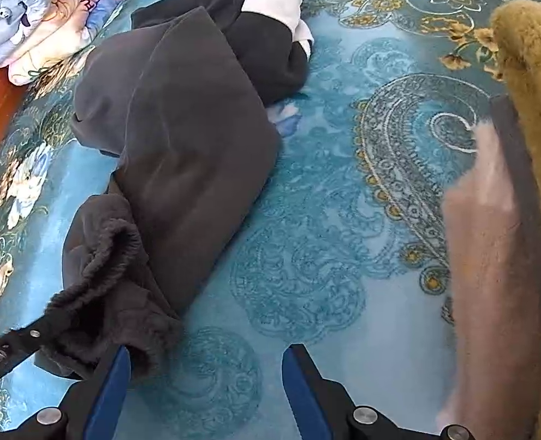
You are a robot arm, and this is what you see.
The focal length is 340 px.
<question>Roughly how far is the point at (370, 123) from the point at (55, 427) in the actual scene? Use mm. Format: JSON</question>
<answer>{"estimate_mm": 310}</answer>
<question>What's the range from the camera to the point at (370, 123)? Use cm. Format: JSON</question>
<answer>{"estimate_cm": 29}</answer>
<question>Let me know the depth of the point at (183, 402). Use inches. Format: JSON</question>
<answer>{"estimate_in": 10}</answer>
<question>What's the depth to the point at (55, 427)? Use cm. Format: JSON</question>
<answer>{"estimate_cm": 6}</answer>
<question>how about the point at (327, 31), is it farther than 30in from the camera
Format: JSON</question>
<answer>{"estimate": false}</answer>
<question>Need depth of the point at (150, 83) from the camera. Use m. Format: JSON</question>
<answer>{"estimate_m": 0.30}</answer>
